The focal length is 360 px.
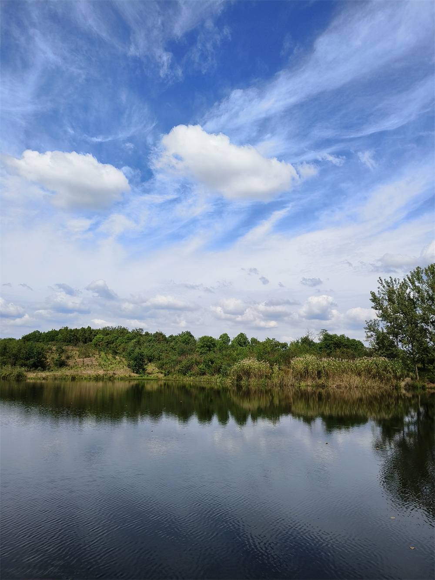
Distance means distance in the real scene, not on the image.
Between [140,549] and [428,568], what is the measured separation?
547cm

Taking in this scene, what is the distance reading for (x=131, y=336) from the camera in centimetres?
7944

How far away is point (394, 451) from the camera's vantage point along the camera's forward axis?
579 inches

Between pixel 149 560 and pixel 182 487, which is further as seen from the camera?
pixel 182 487

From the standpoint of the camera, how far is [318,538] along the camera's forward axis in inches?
303

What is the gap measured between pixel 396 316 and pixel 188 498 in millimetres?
34458

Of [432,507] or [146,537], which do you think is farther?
[432,507]

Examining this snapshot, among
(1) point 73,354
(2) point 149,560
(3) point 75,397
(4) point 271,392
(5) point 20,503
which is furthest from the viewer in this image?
(1) point 73,354

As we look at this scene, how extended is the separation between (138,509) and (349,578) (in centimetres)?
496

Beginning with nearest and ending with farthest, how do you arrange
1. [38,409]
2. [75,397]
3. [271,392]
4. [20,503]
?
[20,503], [38,409], [75,397], [271,392]

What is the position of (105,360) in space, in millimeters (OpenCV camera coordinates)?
(-18738, 11762, 60844)

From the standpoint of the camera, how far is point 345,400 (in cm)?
3016

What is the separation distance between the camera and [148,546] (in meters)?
7.23

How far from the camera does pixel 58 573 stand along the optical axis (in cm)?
630

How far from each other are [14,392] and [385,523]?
34180 millimetres

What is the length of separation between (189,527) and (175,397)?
24.9 meters

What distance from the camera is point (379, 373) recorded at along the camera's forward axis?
3438 cm

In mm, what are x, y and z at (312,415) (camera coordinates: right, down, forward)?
(5993, 7927, 22844)

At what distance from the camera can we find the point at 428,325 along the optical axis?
36500mm

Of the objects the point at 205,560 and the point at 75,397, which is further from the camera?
the point at 75,397

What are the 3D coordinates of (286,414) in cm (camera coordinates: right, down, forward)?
(443, 802, 2327)

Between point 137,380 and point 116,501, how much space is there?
43.2m

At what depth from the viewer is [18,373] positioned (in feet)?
159
